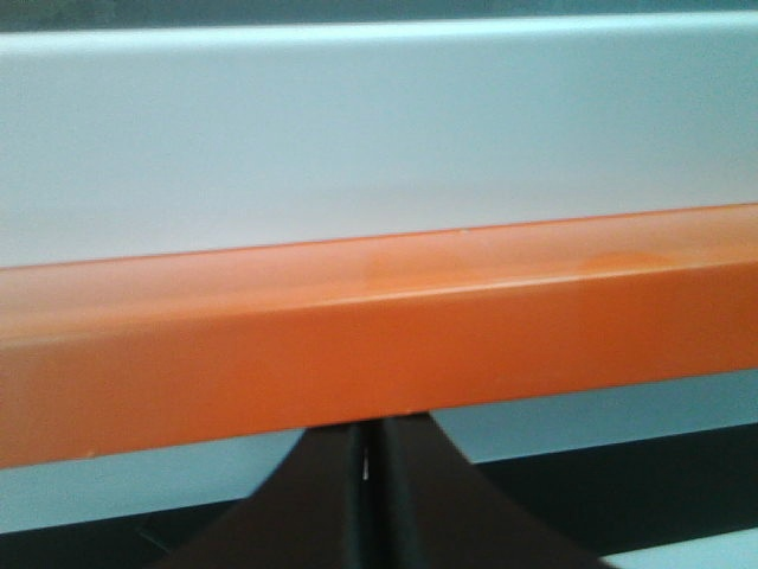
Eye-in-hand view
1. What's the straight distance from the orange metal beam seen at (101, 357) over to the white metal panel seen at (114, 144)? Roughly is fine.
38 millimeters
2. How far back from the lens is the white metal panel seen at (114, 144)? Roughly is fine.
99 millimeters
